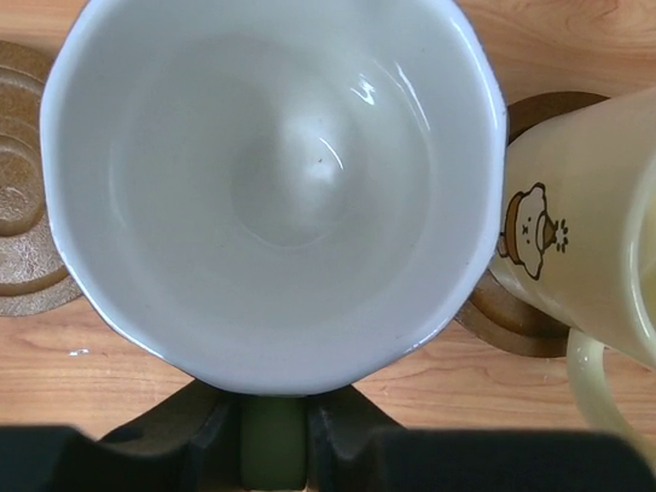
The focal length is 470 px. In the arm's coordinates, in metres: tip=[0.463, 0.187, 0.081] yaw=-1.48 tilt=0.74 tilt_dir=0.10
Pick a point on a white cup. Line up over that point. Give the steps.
White cup: pixel (273, 172)
Going straight down, the gripper lands at: (278, 348)
Error right in the image ~ 0.000 m
Error up in the image ~ 0.051 m
Image right, in the arm's axes = (cos(yaw), sin(yaw)) = (cos(-1.48), sin(-1.48)) = (0.091, -0.996)
Image up, in the arm's axes = (-sin(yaw), cos(yaw)) = (0.996, 0.091)
Move = error right * image right + error up * image up = 0.000 * (0.091, -0.996) + 0.051 * (0.996, 0.091) = (0.051, 0.005) m
Goal = tip + move = (0.463, 0.187) + (0.051, 0.005) = (0.514, 0.192) m
Distance to move = sqrt(0.051**2 + 0.005**2) = 0.051 m
Lined up to begin with (within 0.02 m)? 0.051 >= 0.02, so no
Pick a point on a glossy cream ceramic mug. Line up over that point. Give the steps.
Glossy cream ceramic mug: pixel (593, 244)
Going straight down, the gripper lands at: (278, 348)
Error right in the image ~ 0.077 m
Error up in the image ~ 0.034 m
Image right, in the arm's axes = (cos(yaw), sin(yaw)) = (cos(-1.48), sin(-1.48)) = (0.091, -0.996)
Image up, in the arm's axes = (-sin(yaw), cos(yaw)) = (0.996, 0.091)
Move = error right * image right + error up * image up = 0.077 * (0.091, -0.996) + 0.034 * (0.996, 0.091) = (0.041, -0.074) m
Goal = tip + move = (0.463, 0.187) + (0.041, -0.074) = (0.504, 0.113) m
Distance to move = sqrt(0.041**2 + (-0.074)**2) = 0.085 m
Lined up to begin with (within 0.02 m)? 0.085 >= 0.02, so no
